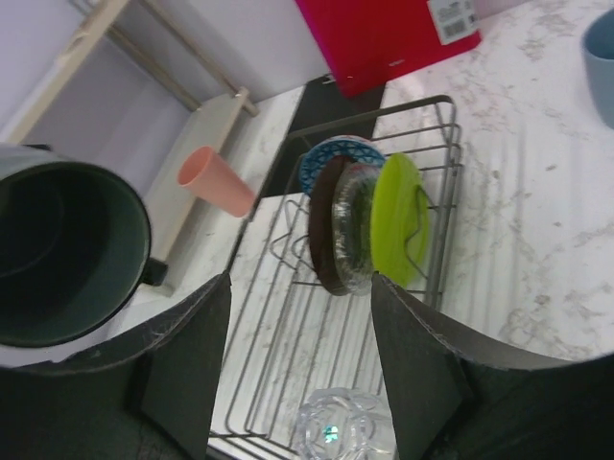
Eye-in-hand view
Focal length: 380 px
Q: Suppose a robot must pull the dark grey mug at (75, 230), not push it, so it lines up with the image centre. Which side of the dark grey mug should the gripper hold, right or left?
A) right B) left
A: A
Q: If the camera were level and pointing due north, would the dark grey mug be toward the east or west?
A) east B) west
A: B
